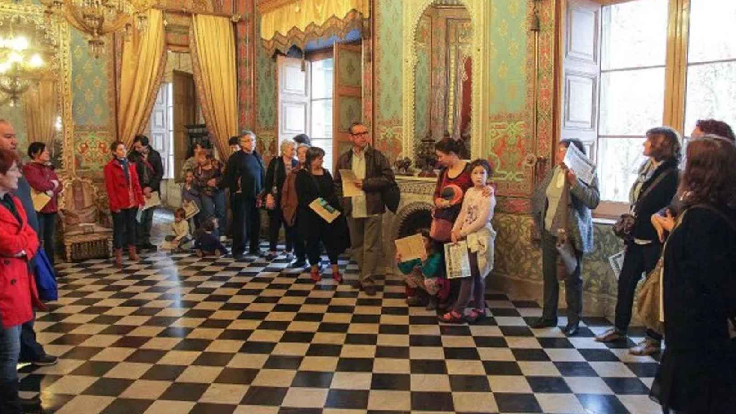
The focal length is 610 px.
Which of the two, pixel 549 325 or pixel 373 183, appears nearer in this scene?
pixel 549 325

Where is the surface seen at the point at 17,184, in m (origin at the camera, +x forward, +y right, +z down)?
(3.51, -2.00, -0.13)

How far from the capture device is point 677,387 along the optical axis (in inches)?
94.2

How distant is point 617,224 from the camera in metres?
4.41

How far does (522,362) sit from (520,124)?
2.54 m

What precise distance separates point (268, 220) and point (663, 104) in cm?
600

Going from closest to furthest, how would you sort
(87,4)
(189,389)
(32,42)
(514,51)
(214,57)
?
1. (189,389)
2. (87,4)
3. (514,51)
4. (32,42)
5. (214,57)

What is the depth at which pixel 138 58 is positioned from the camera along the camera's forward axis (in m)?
8.75

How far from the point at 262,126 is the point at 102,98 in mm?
2313

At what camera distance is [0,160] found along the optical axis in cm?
308

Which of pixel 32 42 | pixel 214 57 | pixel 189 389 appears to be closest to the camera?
pixel 189 389

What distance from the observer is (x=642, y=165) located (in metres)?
4.48

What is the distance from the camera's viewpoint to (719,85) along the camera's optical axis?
4.93 metres

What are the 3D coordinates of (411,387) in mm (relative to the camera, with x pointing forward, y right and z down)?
(3793, 269, 1118)

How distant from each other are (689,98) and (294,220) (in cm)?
416

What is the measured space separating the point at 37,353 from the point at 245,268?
3.30 m

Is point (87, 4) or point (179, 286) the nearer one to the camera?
point (87, 4)

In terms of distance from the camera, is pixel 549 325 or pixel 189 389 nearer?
pixel 189 389

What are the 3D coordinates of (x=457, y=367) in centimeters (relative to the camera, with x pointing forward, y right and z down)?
(415, 61, 108)

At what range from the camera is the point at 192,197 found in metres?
8.27

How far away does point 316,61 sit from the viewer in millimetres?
9520

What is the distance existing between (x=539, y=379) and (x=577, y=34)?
127 inches

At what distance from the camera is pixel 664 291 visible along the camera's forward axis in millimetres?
2472
